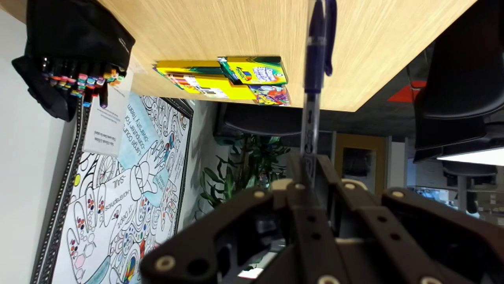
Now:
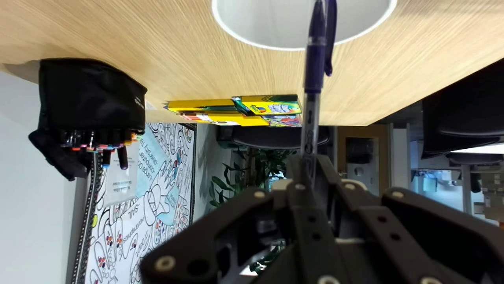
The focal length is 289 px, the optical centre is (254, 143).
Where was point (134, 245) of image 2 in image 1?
[116, 215]
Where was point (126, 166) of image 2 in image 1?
[105, 105]
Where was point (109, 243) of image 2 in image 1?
[90, 207]
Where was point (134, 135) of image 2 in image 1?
[114, 73]
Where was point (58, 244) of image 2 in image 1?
[37, 193]
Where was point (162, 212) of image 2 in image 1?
[149, 191]
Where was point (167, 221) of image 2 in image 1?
[153, 202]
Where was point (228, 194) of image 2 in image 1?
[219, 187]
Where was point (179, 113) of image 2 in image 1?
[167, 74]
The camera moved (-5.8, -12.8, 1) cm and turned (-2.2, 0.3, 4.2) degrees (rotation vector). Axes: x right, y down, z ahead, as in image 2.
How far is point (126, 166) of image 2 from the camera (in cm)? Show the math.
Match in image 1: (105, 105)
Lens distortion: small
Corrected for the turn = (105, 105) rotated by (2.2, -0.3, -4.2) degrees = (100, 105)
Parallax in y = 105 - 166 = -61 px
Pixels from centre = 105 - 143 = -38 px
Depth = (focal length * move down - pixels from centre * move ahead) / parallax = (289 * (-12.8) - (-38) * 1) / (-61) = (-3699.2 - (-38)) / (-61) = -3661.2 / (-61) = 60.0 cm
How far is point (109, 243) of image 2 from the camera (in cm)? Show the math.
Match in image 1: (90, 207)
Lens distortion: small
Corrected for the turn = (90, 207) rotated by (2.2, -0.3, -4.2) degrees = (94, 207)
Parallax in y = 207 - 243 = -36 px
Pixels from centre = 207 - 143 = 64 px
Depth = (focal length * move down - pixels from centre * move ahead) / parallax = (289 * (-12.8) - 64 * 1) / (-36) = (-3699.2 - 64) / (-36) = -3763.2 / (-36) = 104.5 cm
